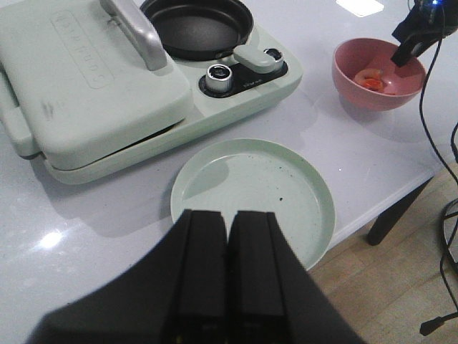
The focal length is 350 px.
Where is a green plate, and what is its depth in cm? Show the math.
Position in the image: (237, 175)
Opposite edges: (182, 167), (334, 221)
Size in pixels = √((334 - 182)² + (221 - 167)²) = 161 px
Real size ≈ 18.3 cm
Distance from the camera = focal length × real size / size in pixels = 350 × 18.3 / 161 = 39.8 cm
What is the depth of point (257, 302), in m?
0.072
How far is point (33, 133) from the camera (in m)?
0.342
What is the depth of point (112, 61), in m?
0.388
